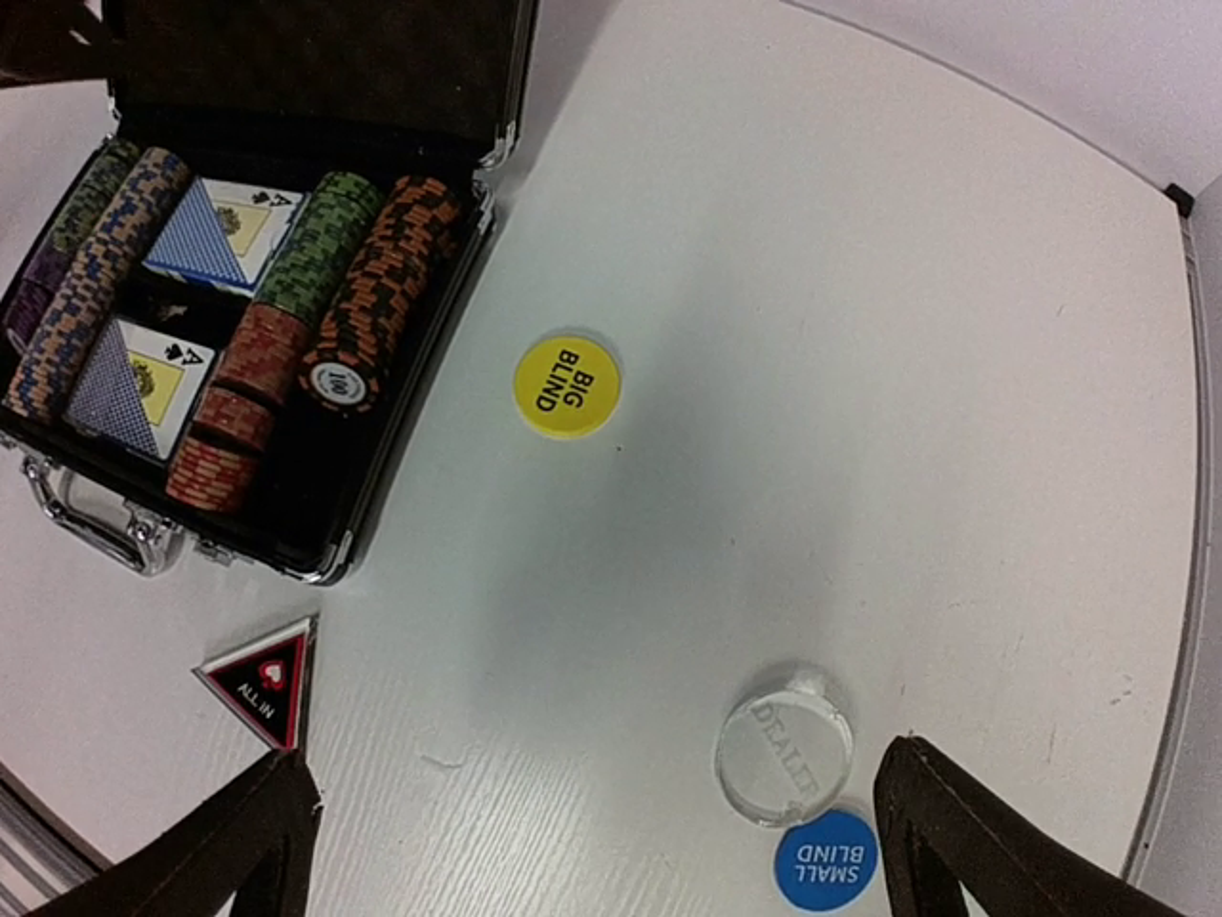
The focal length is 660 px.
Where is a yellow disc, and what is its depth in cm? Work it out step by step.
Pixel: (568, 383)
Opposite edges: (512, 386), (619, 386)
Size in pixels = 619 − 512 = 107 px
Physical size ≈ 5.1 cm
Distance = focal length × physical size ÷ size in pixels = 660 × 5.1 ÷ 107 = 31.5 cm
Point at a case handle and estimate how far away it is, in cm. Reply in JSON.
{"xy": [86, 522], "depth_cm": 28.0}
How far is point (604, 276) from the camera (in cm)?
33.1
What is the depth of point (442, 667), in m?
0.27
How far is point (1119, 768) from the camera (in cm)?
25.7
